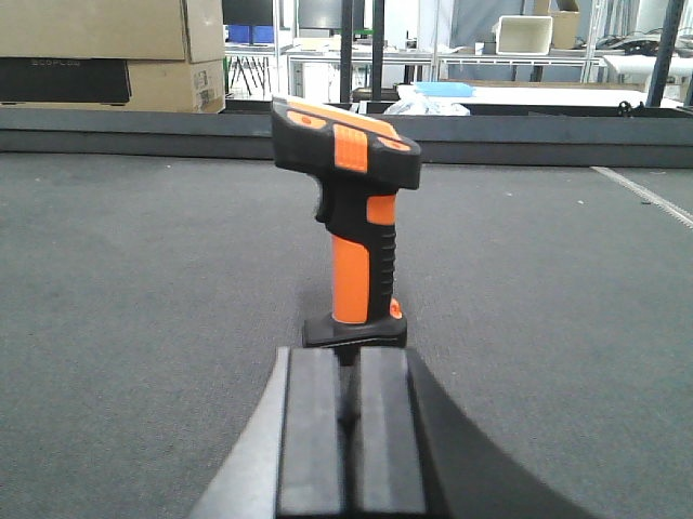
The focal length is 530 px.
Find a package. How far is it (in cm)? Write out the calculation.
Location: (135, 85)
Edges: (112, 59), (112, 109)
Span in the image = 109 − 59 = 50 px
Actual span ≈ 8.7 cm
Distance = focal length × actual span ÷ span in the image = 530 × 8.7 ÷ 50 = 92.2 cm
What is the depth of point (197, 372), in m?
0.382
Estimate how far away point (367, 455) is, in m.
0.085
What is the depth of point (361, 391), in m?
0.101
